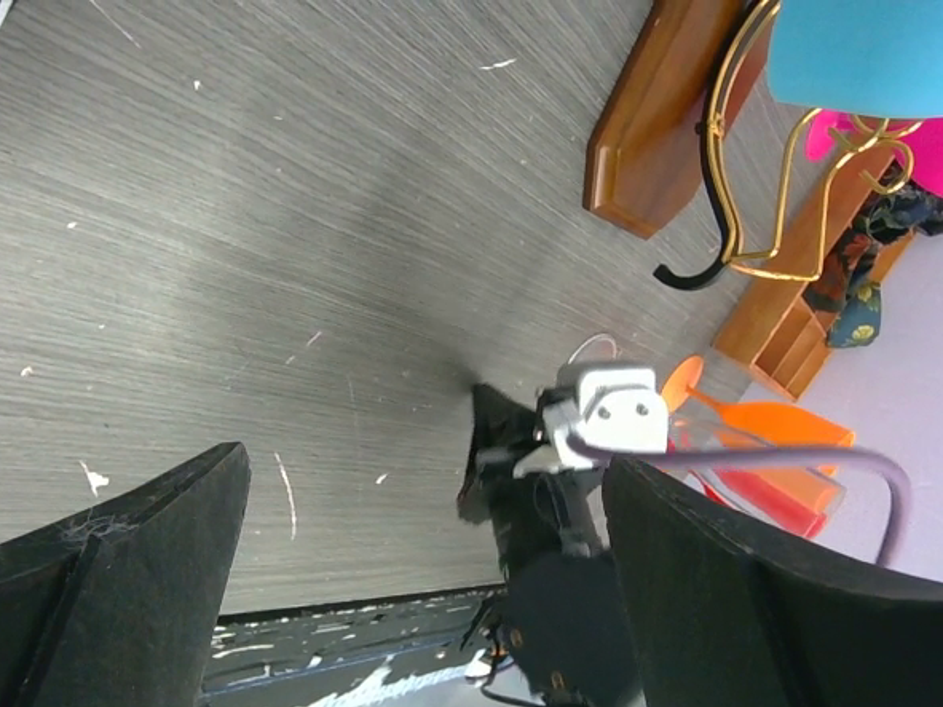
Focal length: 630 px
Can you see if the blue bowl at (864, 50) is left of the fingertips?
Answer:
nope
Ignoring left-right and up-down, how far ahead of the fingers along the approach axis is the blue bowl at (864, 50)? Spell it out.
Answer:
eighteen centimetres
